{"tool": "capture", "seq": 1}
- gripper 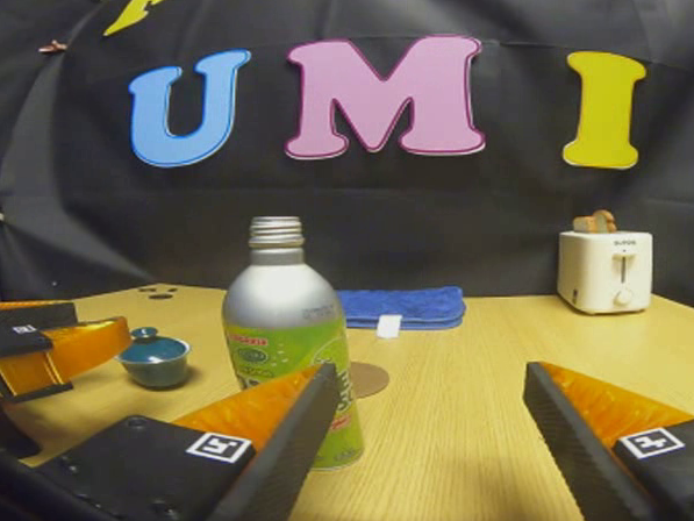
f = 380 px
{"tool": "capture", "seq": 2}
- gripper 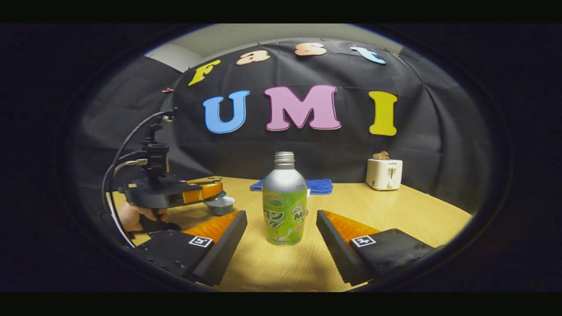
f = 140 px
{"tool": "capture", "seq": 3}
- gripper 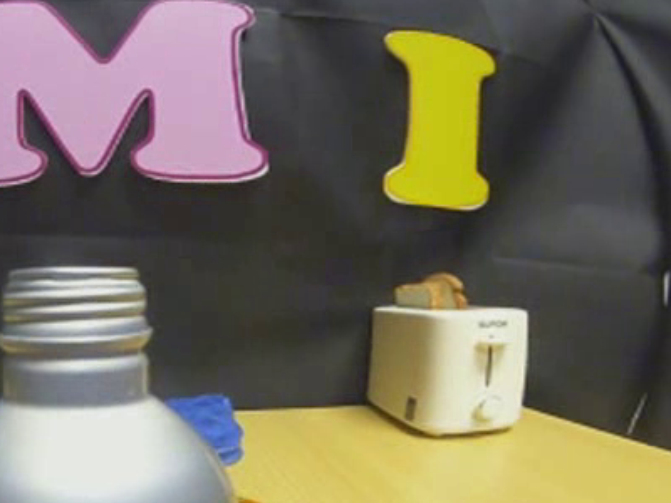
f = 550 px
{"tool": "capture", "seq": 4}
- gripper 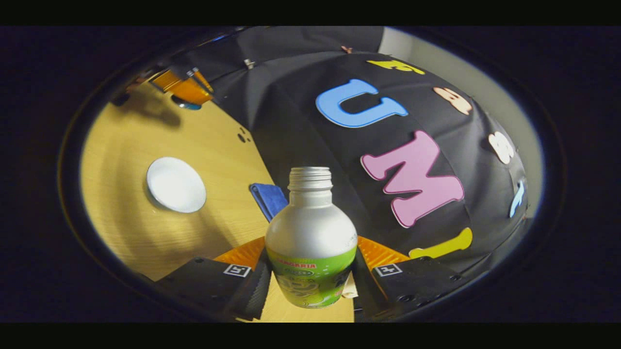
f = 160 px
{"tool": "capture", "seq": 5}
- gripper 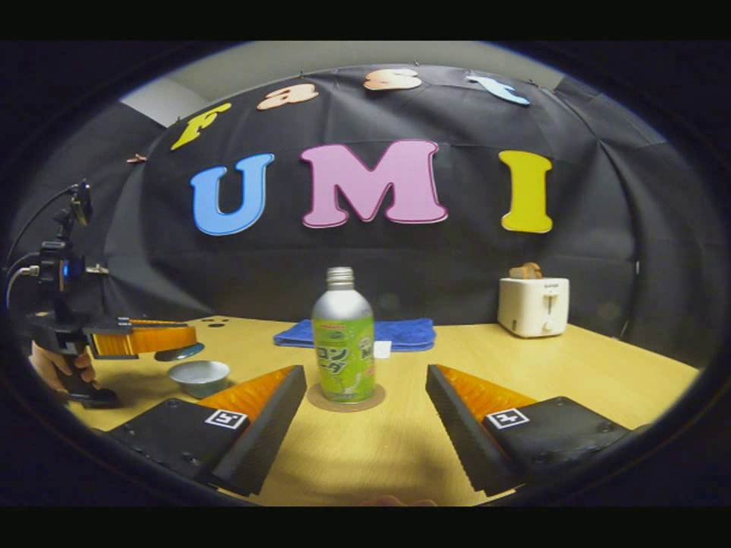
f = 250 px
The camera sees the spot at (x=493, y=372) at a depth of eleven inches.
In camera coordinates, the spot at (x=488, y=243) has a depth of twenty-one inches.
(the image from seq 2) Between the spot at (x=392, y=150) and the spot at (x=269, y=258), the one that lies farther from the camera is the spot at (x=392, y=150).
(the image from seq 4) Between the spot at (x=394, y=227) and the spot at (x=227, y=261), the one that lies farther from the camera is the spot at (x=394, y=227).
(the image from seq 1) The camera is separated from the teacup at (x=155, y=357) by eleven inches.
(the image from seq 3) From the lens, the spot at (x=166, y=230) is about twenty-two inches away.
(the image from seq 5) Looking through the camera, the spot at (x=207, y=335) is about twenty inches away.
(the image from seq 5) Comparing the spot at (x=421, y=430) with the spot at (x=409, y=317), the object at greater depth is the spot at (x=409, y=317).
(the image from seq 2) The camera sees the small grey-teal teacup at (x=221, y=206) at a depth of eleven inches.
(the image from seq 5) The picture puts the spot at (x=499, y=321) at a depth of twenty-two inches.
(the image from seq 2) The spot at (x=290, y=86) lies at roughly twenty-three inches from the camera.
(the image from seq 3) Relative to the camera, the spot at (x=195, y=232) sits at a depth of twenty-two inches.
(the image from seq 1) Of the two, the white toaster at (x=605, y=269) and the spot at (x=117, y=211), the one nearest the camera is the white toaster at (x=605, y=269).
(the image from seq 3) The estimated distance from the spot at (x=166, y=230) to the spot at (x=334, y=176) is eight inches.
